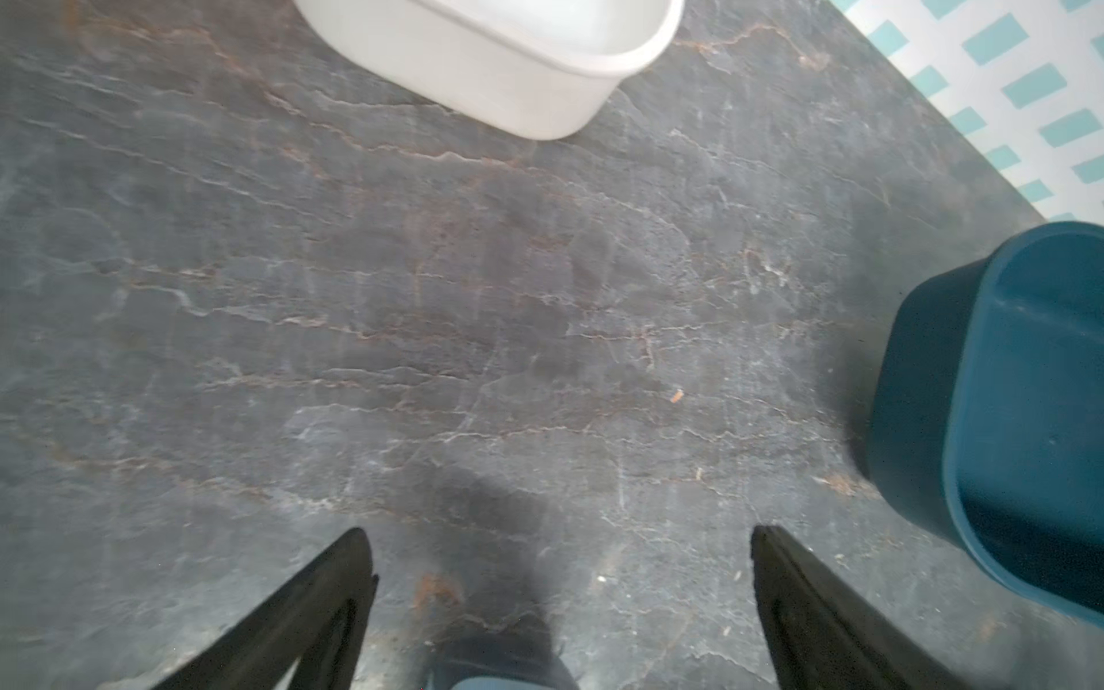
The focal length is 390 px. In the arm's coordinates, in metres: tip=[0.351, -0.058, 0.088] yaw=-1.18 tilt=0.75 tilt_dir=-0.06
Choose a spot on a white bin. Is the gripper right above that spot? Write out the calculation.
White bin: at (526, 63)
Where the gripper would land: (491, 495)
Gap right in the image ~ -0.004 m
Gap up in the image ~ 0.146 m
Image right, in the arm's axes = (cos(yaw), sin(yaw)) = (cos(-1.18), sin(-1.18)) = (0.381, -0.925)
Image up, in the arm's axes = (-sin(yaw), cos(yaw)) = (0.925, 0.381)
Move = gap right * image right + gap up * image up = -0.004 * (0.381, -0.925) + 0.146 * (0.925, 0.381) = (0.134, 0.059) m
Target = tip + move = (0.351, -0.058) + (0.134, 0.059) = (0.485, 0.001) m
Length of the move = sqrt(0.134**2 + 0.059**2) = 0.146 m
Lined up (within 0.02 m)? 0.146 >= 0.02, so no
